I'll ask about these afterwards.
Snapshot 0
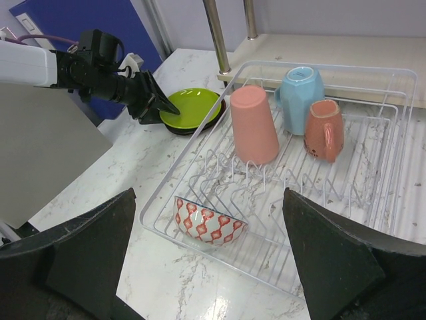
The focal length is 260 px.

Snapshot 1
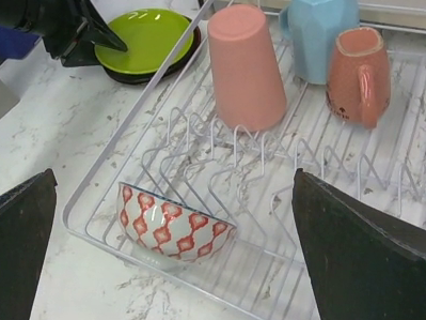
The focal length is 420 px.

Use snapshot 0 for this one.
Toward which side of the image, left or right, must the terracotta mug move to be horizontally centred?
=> Left
